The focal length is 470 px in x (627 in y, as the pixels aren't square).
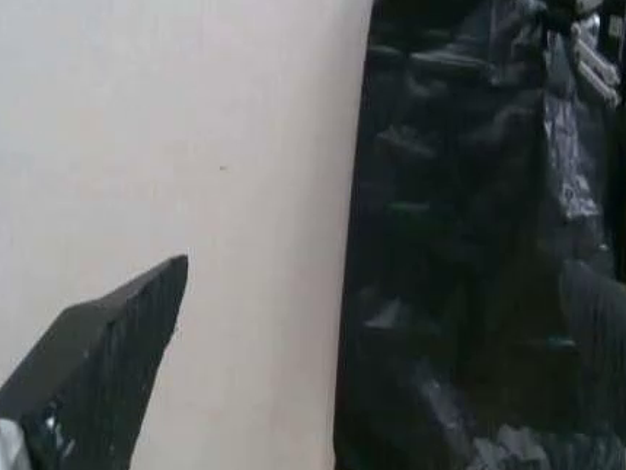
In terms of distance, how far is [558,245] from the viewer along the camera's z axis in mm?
476

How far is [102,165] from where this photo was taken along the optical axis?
503 mm

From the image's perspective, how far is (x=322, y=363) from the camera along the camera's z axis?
57.7cm

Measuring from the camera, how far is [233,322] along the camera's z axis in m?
0.55

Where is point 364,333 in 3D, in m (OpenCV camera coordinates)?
(0.053, 0.076, 0.474)

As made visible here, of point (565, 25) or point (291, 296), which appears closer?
point (565, 25)

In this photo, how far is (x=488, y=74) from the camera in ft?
1.52

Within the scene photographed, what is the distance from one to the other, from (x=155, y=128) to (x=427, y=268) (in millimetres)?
302

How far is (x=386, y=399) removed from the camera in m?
0.48

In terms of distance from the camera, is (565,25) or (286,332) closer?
(565,25)

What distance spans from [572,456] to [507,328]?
13.5cm

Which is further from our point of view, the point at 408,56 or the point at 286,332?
the point at 286,332

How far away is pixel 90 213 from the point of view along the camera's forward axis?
51.1 cm

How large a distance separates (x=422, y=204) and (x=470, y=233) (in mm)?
55

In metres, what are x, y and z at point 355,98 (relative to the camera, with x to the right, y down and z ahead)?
(0.048, -0.111, 0.518)

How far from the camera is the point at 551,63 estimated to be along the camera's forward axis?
463mm

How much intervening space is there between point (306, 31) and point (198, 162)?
0.15m

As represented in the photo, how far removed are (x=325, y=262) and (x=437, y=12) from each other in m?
0.23

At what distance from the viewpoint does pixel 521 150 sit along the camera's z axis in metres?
0.47

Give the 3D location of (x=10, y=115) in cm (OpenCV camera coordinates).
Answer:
(-29.9, -8.8, 48.3)

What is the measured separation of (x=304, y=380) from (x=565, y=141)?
1.164 ft
